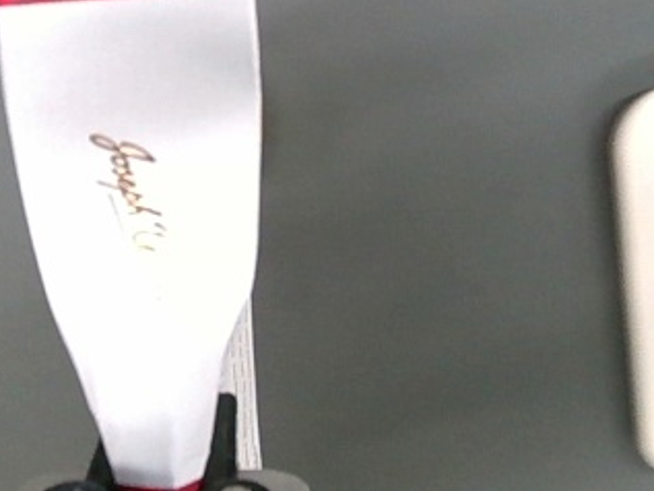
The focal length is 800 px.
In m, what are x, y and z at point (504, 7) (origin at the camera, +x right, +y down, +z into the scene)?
(0.098, -0.133, 0.450)

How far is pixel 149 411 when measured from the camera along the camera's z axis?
0.118m

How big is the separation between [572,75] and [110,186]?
41.1 cm

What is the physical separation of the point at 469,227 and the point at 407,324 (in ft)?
0.224

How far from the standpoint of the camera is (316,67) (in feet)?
1.412

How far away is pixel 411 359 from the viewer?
0.501 metres

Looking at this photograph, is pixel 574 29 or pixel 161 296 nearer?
pixel 161 296

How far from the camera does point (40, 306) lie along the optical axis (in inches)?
16.84

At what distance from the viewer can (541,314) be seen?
51.6cm

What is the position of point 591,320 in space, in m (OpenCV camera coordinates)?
(0.162, 0.045, 0.527)

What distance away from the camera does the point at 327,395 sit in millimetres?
492

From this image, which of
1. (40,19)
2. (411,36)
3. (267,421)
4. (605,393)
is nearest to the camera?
(40,19)

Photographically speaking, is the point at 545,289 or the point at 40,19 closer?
the point at 40,19

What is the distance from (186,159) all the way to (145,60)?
0.015 meters

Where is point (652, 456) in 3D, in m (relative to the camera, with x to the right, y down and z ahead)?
(0.211, 0.137, 0.570)

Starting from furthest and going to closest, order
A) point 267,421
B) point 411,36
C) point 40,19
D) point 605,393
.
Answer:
point 605,393
point 267,421
point 411,36
point 40,19

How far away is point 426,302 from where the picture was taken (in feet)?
1.613

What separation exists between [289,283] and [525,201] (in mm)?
148

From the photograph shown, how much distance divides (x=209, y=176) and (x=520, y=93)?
38.3 cm

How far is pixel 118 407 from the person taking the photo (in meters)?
0.119

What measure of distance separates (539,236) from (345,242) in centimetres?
12.0

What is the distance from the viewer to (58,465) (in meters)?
0.459

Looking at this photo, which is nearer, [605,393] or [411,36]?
[411,36]
